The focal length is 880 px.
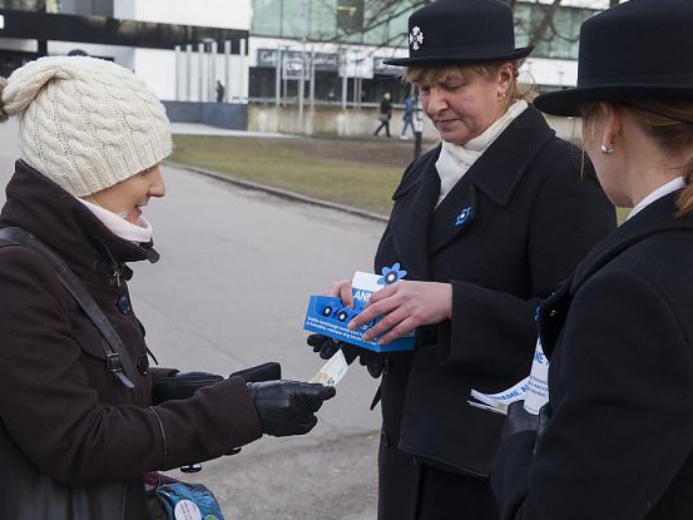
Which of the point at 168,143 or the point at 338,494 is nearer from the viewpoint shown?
the point at 168,143

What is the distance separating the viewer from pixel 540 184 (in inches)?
97.2

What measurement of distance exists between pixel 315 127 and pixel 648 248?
32.4 m

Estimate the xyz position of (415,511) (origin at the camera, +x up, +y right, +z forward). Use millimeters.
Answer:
(-737, 202, 2568)

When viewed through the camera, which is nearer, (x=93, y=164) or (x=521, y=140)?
(x=93, y=164)

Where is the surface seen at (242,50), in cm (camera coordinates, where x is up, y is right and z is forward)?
(874, -434, 3659)

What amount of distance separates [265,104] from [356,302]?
32.6m

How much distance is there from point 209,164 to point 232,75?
790 inches

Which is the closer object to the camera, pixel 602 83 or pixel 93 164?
pixel 602 83

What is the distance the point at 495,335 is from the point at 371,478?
2435 mm

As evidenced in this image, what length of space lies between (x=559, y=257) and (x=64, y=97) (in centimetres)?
135

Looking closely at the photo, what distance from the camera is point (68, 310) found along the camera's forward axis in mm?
1907

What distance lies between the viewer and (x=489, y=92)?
2.61m

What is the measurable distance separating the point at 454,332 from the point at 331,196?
12.7m

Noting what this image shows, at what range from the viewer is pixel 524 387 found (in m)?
2.24

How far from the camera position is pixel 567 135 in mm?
32888

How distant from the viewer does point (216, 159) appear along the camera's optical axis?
21215 millimetres

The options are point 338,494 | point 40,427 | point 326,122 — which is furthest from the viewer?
point 326,122

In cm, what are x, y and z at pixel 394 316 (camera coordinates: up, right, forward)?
(-15, 13, 236)

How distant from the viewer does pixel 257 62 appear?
136 ft

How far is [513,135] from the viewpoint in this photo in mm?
2565

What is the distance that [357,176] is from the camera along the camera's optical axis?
1892 cm

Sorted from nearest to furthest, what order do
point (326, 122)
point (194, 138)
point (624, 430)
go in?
point (624, 430)
point (194, 138)
point (326, 122)
